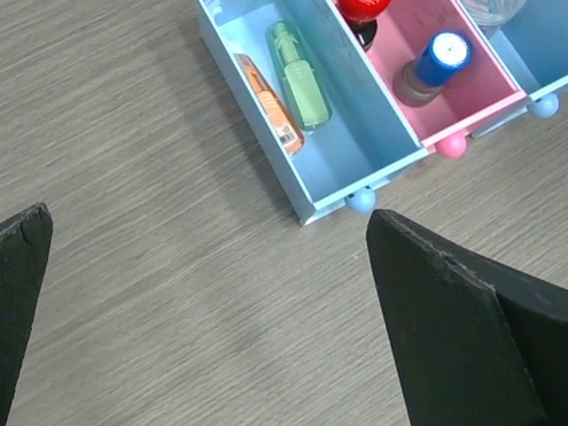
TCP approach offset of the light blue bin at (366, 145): 161 mm
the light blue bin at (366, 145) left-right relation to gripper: Right
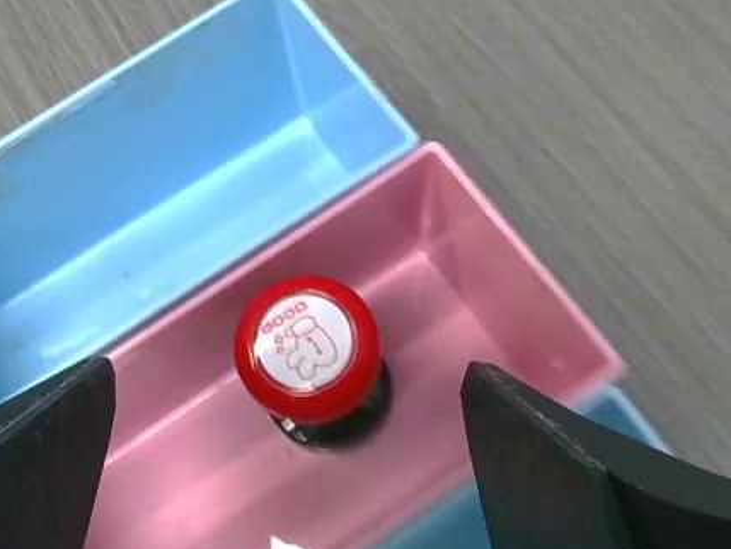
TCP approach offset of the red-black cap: 9 mm
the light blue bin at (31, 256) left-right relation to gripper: Left
